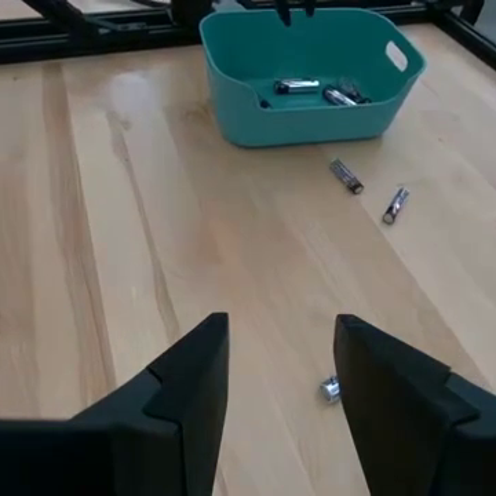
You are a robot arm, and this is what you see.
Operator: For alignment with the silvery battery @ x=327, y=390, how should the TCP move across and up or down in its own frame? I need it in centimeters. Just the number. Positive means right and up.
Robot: 4.2, -12.6
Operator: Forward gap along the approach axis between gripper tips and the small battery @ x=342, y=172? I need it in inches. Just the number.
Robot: 12.9
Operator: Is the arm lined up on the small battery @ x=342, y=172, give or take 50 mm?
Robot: No.
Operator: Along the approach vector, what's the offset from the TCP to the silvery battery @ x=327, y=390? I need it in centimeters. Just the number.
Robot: 13.7
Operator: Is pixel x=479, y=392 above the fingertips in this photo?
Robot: No.
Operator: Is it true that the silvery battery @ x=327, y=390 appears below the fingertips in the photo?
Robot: Yes.
